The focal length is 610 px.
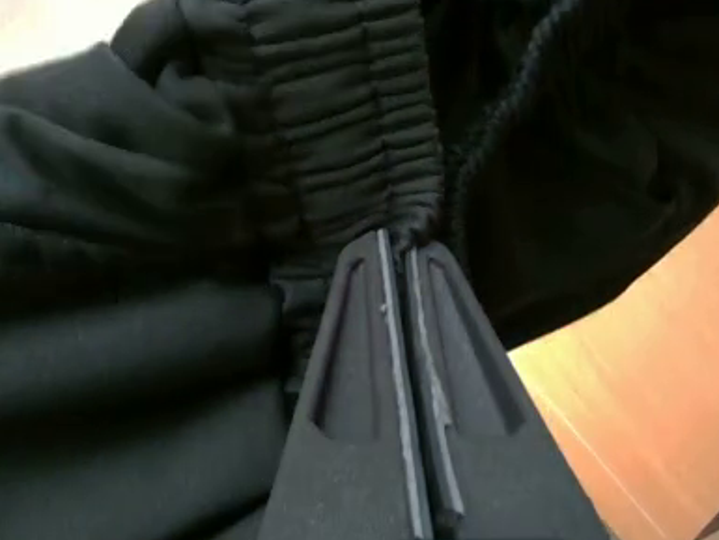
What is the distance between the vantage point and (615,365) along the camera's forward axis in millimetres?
1345

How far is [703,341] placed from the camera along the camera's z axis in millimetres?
1397

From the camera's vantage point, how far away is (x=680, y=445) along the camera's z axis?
1.295 meters

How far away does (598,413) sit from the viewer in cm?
130.1

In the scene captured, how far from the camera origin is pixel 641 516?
1223mm

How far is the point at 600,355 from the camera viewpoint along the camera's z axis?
4.426 ft

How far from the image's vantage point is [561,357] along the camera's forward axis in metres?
1.335
